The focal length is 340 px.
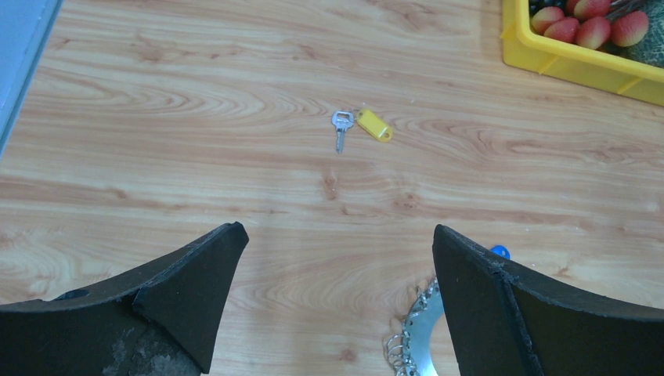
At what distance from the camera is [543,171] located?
0.426m

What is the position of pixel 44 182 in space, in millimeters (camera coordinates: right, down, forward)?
(-284, -8, 324)

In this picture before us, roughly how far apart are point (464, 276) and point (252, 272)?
0.843 ft

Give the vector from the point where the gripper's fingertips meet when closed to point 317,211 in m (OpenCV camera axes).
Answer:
(-0.020, 0.004, 0.211)

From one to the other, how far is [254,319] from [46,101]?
0.314 meters

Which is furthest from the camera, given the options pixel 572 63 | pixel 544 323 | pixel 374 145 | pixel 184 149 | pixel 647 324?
pixel 572 63

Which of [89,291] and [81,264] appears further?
[81,264]

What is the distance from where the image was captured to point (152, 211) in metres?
0.332

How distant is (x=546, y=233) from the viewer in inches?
15.63

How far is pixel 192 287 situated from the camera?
9.9 cm

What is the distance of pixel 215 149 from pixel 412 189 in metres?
0.222

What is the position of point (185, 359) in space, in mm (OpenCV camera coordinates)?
(-44, 49, 97)

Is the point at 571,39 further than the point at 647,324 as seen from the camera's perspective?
Yes

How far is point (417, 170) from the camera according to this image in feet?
1.302

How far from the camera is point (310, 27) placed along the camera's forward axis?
1.445 feet

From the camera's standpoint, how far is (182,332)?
94 millimetres

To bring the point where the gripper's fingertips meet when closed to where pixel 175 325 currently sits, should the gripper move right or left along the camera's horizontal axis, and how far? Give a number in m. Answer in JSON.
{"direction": "left", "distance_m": 0.042}

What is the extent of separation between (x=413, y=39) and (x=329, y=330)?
385 mm

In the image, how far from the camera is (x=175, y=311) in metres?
0.090

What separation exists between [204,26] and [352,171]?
25.7 cm

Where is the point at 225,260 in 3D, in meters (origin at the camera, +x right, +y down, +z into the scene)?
(-0.043, 0.026, 0.128)

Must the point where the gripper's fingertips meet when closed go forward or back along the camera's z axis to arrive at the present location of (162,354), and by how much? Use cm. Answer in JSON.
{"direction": "back", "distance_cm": 6.6}

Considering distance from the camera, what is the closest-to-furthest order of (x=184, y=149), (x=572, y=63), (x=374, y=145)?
(x=184, y=149) < (x=374, y=145) < (x=572, y=63)

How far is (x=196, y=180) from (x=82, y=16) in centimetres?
24.8

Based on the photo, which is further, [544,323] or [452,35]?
[452,35]

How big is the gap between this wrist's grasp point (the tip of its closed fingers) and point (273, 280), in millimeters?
203

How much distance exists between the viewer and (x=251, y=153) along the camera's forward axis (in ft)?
1.211
